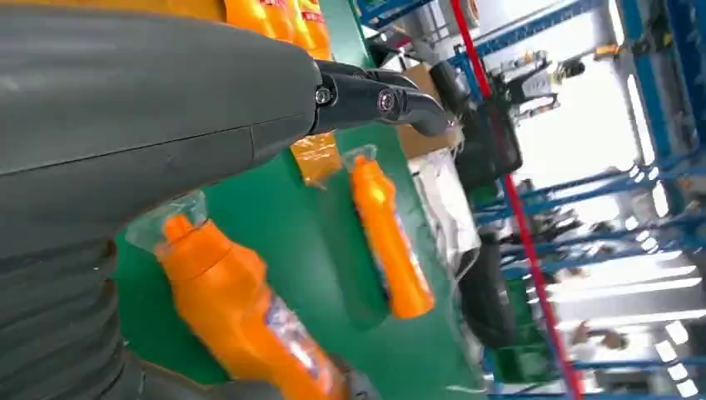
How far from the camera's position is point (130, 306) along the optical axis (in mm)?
267

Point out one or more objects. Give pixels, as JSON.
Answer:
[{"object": "bottle", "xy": [242, 317]}]

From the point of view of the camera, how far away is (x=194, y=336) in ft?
1.002

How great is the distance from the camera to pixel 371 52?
914 millimetres
